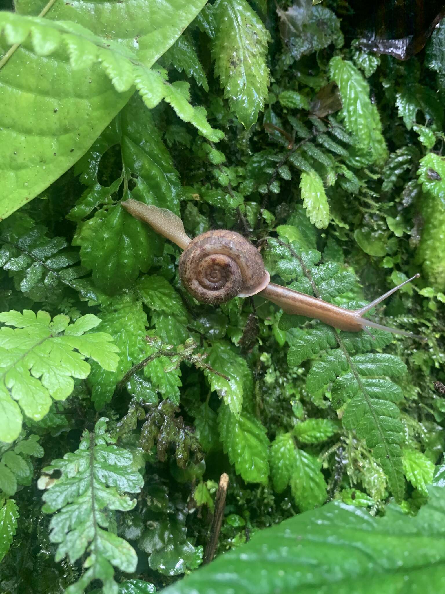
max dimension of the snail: 4.1 inches
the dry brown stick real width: 0.1 inches
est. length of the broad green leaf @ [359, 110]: 1.8 inches
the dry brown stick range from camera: 5.0 inches
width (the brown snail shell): 1.1 inches
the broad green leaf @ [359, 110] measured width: 0.5 inches
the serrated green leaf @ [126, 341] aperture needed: 0.6 inches
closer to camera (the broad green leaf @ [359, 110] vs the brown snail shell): The brown snail shell
